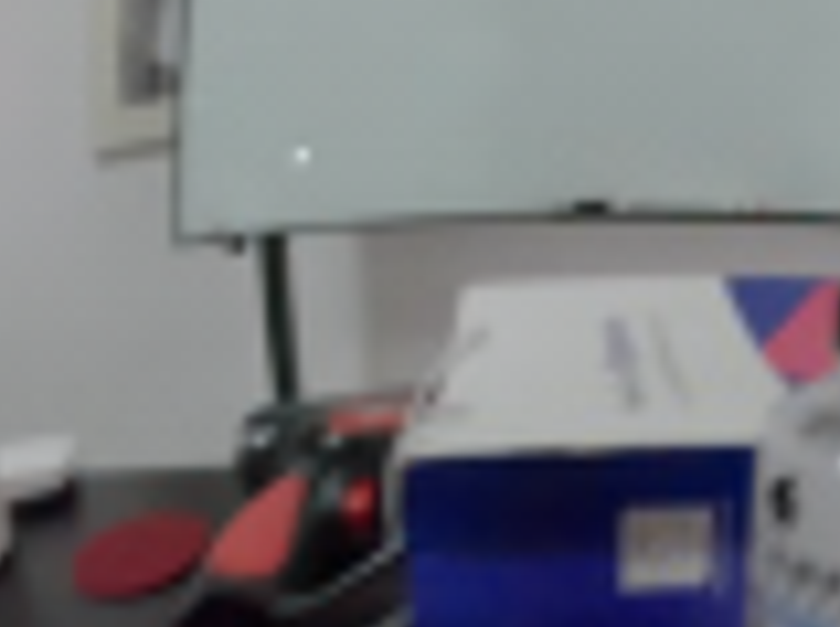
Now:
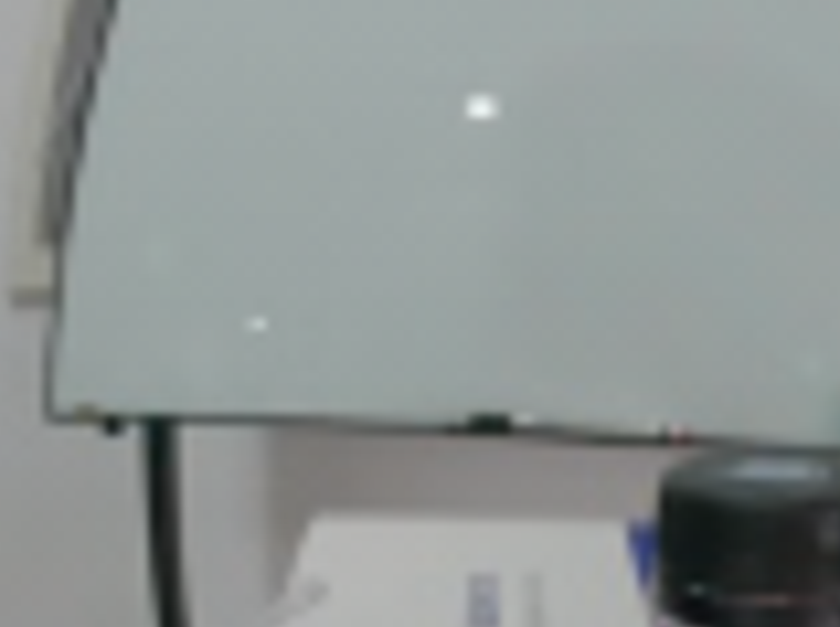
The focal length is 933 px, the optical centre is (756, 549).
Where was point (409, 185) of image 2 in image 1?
[504, 12]
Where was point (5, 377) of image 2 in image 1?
[96, 225]
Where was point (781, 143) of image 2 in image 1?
out of view
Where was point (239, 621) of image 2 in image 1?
hidden
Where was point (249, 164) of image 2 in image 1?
[355, 5]
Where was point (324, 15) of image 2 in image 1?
out of view
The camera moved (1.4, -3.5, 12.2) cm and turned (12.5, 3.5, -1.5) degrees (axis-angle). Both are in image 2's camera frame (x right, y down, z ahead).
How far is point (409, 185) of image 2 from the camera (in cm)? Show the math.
In image 1: (504, 12)
Lens distortion: too large to triangulate
Depth ~ 64.5 cm
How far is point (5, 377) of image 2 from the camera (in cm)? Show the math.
In image 1: (96, 225)
Lens distortion: too large to triangulate
Depth ~ 95.8 cm
